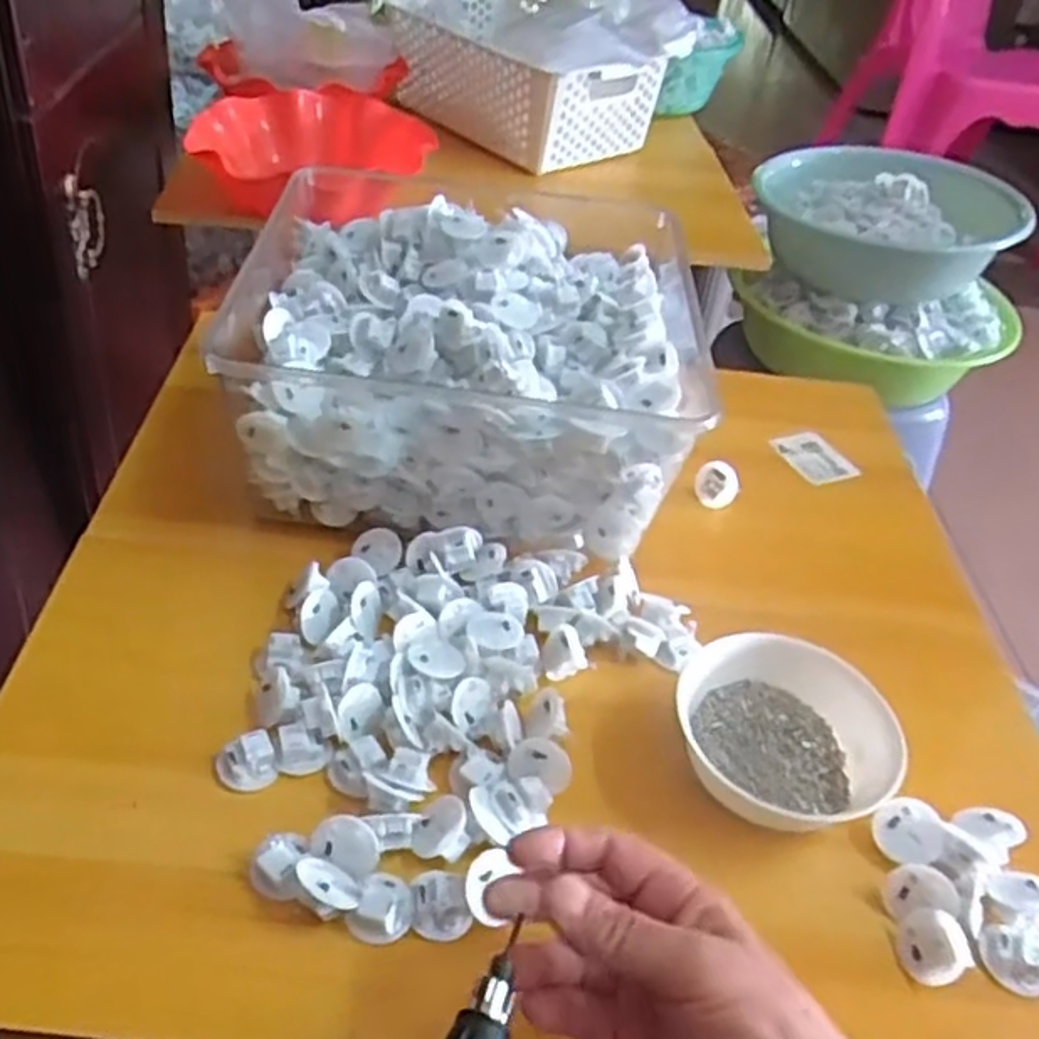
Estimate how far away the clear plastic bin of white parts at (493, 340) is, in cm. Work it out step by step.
Endpoints: (204, 362), (712, 362)
Real span ≈ 37.9 cm
Span in pixels = 712 - 204 = 508 px
Focal length ≈ 970 px
Distance = focal length × real span / span in pixels = 970 × 37.9 / 508 = 72.4 cm
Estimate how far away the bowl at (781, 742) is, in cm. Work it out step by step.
Endpoints: (681, 734), (904, 734)
Real span ≈ 12.3 cm
Span in pixels = 904 - 681 = 223 px
Distance = focal length × real span / span in pixels = 970 × 12.3 / 223 = 53.5 cm
